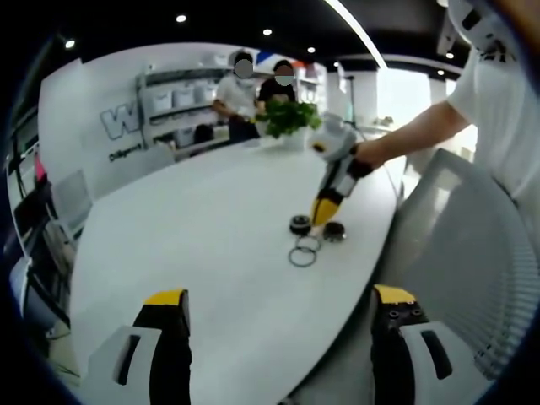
**What distance is pixel (257,280) from the camera at?**
~0.242 m

**Judging from the image, how far is pixel (345,297) from pixel (257,280)?**
~0.125 m

**Depth comparison between pixel (213,330) and pixel (228,186): which is farther?**
Pixel (228,186)

**What's the depth of pixel (345,297) in this frame?**
~0.203 m

**What's the depth of pixel (211,245) in this frame?**
~0.314 m

